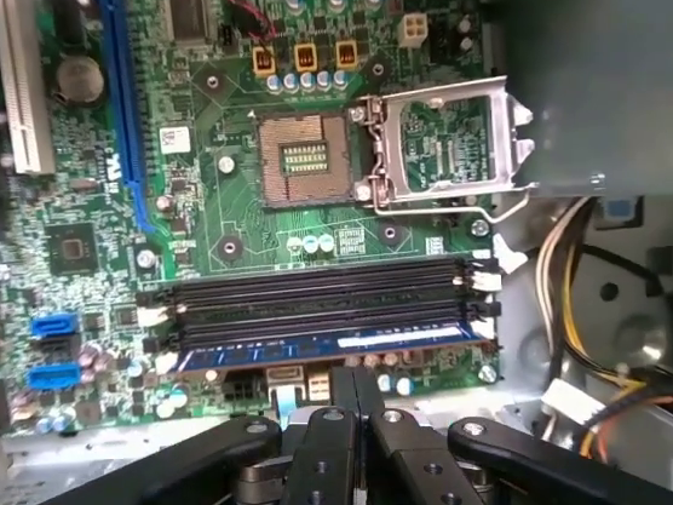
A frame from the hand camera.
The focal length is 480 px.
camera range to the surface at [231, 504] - 10 centimeters
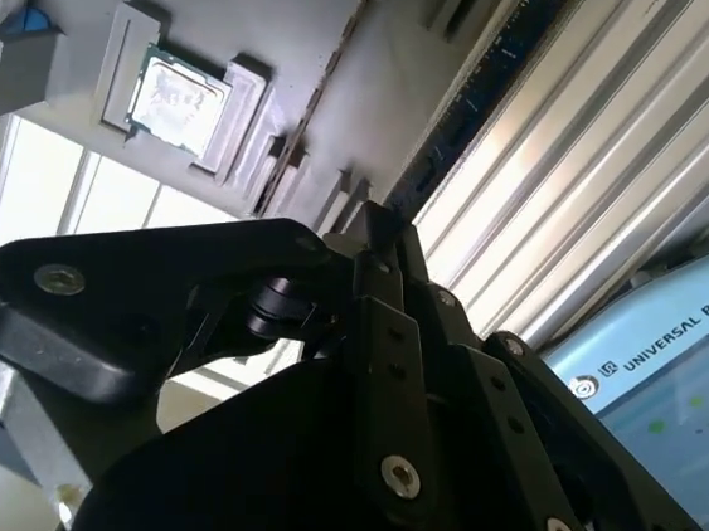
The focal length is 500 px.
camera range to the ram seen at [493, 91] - 13 centimeters
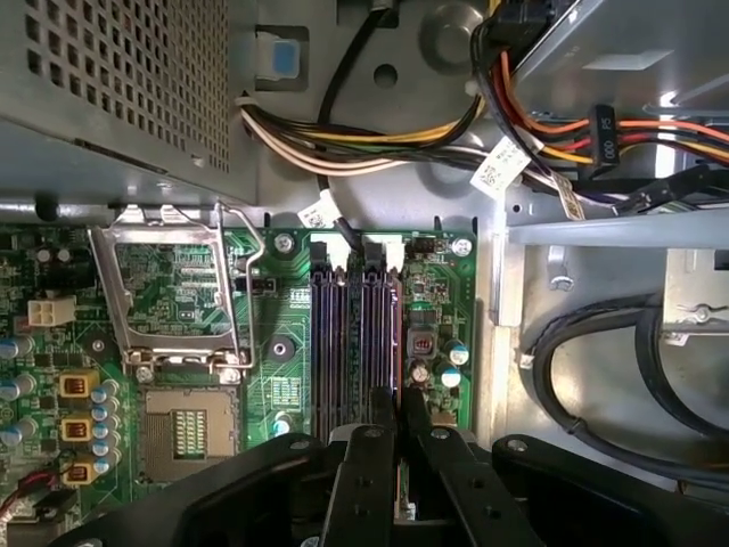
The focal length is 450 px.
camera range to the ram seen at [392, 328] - 17 centimeters
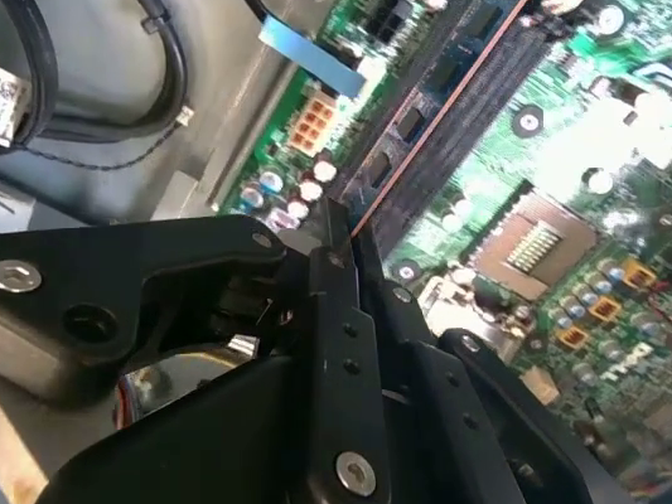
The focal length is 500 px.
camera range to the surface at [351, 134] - 17 centimeters
